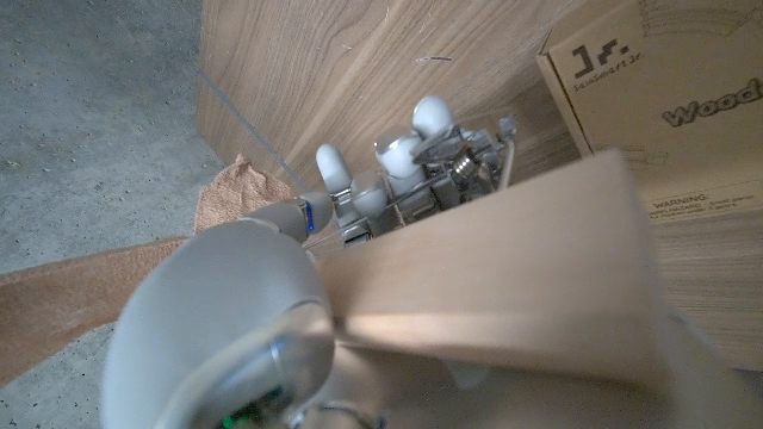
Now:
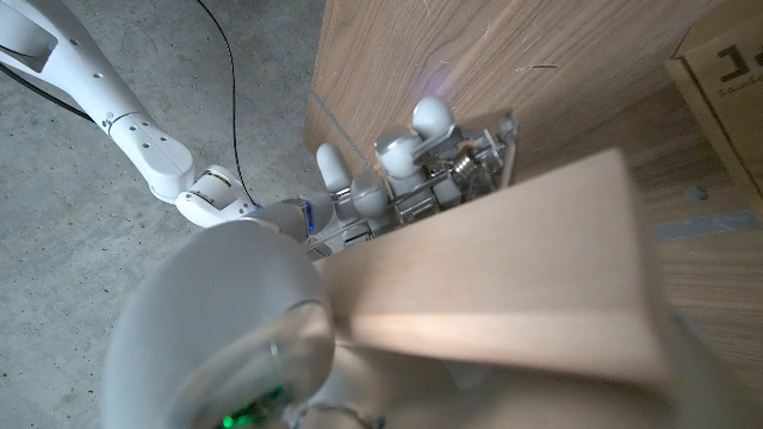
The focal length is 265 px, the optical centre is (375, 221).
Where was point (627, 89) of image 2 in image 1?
[508, 85]
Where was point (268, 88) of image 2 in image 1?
[143, 66]
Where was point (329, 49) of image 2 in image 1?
[216, 21]
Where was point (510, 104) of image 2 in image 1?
[414, 95]
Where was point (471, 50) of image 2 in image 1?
[373, 36]
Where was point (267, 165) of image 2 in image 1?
[148, 161]
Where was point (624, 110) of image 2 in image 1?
[507, 103]
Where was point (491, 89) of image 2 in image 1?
[395, 79]
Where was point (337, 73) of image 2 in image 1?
[230, 51]
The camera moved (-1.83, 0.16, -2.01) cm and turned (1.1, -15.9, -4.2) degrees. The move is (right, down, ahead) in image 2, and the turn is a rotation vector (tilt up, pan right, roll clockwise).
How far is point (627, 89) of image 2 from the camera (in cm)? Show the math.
Match in image 1: (508, 85)
Lens distortion: small, but non-square pixels can throw off triangulation
Depth ≈ 22.4 cm
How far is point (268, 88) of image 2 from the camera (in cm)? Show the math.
Match in image 1: (143, 66)
Lens distortion: small, but non-square pixels can throw off triangulation
Depth ≈ 80.3 cm
